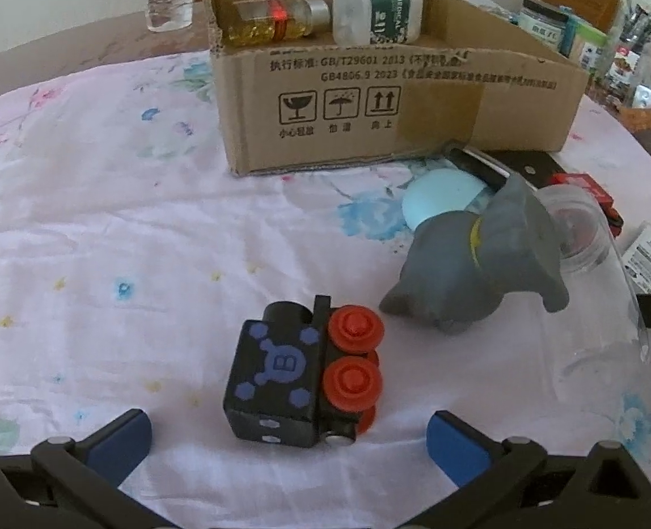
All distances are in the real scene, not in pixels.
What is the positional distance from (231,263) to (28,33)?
1.35 meters

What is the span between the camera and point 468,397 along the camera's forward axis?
157 mm

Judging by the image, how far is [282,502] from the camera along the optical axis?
0.13 metres

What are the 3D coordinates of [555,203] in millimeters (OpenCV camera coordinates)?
(106, -30, 174)

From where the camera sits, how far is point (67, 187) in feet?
0.75

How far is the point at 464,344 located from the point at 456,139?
14.0 cm

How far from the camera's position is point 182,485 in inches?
4.95

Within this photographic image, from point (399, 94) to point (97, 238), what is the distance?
7.14 inches

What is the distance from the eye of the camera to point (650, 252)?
0.22 metres

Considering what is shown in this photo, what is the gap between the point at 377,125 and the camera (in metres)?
0.23

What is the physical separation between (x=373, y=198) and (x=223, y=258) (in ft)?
0.30

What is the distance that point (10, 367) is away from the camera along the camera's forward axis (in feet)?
0.48

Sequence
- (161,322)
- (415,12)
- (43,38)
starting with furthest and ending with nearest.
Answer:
(43,38) > (415,12) > (161,322)

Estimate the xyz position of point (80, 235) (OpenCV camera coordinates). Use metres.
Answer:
(-0.131, -0.019, 0.201)

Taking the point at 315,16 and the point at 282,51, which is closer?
the point at 282,51

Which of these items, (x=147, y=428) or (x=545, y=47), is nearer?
(x=147, y=428)

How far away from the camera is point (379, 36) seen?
0.35 metres

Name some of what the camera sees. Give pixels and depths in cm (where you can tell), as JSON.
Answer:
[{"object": "clear plastic jar", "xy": [595, 285]}, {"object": "black toy train", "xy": [294, 376], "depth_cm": 12.9}, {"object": "pale blue disc", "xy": [441, 196], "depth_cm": 20.8}]
